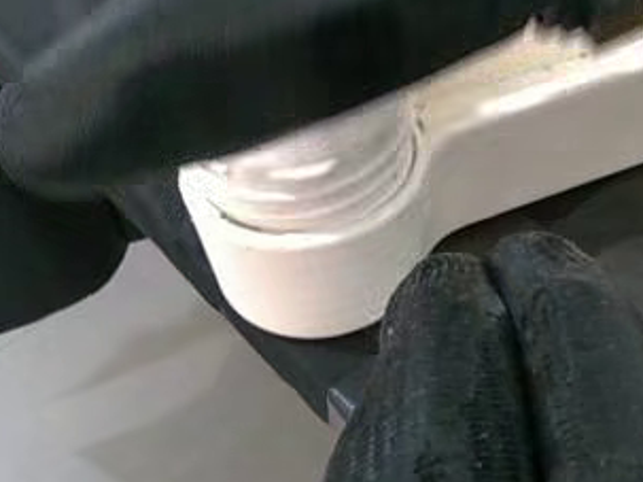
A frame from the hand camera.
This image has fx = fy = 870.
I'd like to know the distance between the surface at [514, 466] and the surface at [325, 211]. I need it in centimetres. Around 13 centimetres.
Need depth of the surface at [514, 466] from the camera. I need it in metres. That's 0.06 metres.
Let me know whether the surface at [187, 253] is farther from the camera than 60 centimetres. No
